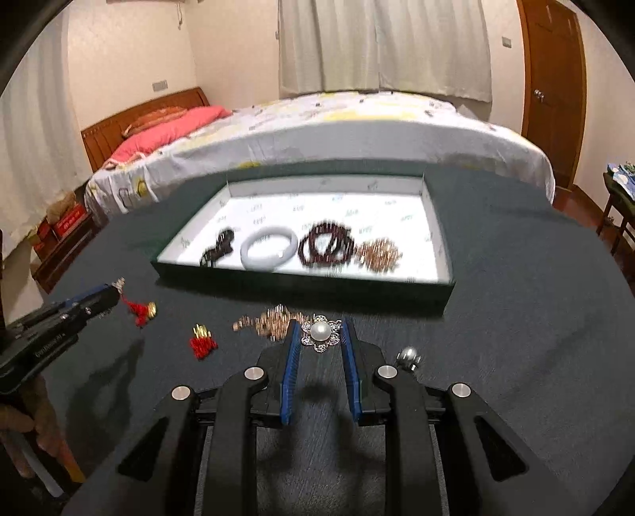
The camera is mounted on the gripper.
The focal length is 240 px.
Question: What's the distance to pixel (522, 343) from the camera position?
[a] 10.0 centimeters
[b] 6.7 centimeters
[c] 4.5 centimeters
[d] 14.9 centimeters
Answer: [d]

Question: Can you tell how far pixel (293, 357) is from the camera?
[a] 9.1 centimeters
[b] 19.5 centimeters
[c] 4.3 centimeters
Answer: [a]

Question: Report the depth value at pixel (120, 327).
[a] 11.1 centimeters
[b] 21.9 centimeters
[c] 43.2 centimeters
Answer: [b]

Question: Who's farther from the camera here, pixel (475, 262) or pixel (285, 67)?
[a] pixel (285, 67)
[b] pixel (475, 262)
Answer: [a]

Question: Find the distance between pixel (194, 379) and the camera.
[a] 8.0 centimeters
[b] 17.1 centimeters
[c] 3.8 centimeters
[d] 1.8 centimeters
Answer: [b]

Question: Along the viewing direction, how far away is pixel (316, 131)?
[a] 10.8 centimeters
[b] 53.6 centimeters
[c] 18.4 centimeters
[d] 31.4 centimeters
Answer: [b]

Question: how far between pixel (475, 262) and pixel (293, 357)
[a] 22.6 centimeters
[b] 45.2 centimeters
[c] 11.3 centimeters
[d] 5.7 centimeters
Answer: [a]

